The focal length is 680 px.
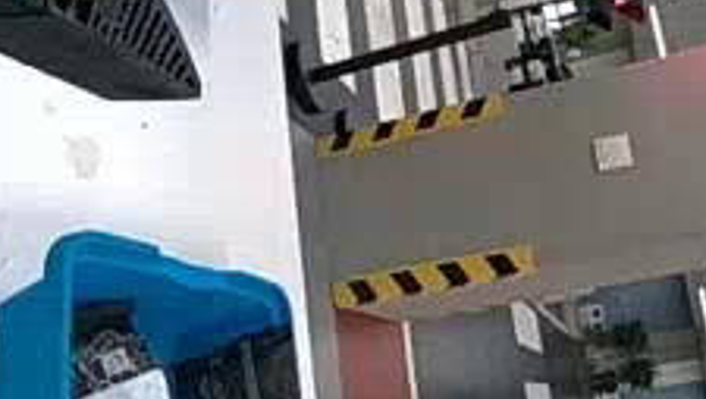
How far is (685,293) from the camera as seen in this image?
10.487 meters

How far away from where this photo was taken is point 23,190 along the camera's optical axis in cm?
44.2

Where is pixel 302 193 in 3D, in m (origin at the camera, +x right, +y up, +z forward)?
(-0.185, 0.021, 2.699)

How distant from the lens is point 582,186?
2.435 meters

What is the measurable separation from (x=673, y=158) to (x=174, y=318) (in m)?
2.232

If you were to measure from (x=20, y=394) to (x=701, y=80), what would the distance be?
8.303 ft

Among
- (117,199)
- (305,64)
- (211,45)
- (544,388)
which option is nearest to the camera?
(117,199)

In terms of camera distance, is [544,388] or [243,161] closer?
[243,161]

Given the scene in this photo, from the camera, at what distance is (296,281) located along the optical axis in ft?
2.451

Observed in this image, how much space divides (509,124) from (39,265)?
2.351 meters

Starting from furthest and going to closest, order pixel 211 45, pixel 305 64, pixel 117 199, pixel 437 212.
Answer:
pixel 305 64, pixel 437 212, pixel 211 45, pixel 117 199

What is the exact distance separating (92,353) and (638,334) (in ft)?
37.815

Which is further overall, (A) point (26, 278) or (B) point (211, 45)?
(B) point (211, 45)

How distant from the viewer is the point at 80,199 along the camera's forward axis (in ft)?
1.584

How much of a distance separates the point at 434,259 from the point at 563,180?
56.7 centimetres

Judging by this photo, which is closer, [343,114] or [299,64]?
[299,64]

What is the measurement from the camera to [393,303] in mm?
2851

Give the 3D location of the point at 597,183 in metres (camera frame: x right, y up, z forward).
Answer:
(0.896, 0.059, 2.415)

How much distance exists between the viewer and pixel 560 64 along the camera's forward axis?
8.378 m

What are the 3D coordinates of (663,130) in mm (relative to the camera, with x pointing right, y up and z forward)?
(1125, 254, 2374)

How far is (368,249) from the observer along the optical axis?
2708 mm

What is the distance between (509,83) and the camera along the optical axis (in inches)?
323.07

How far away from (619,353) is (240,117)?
36.398ft
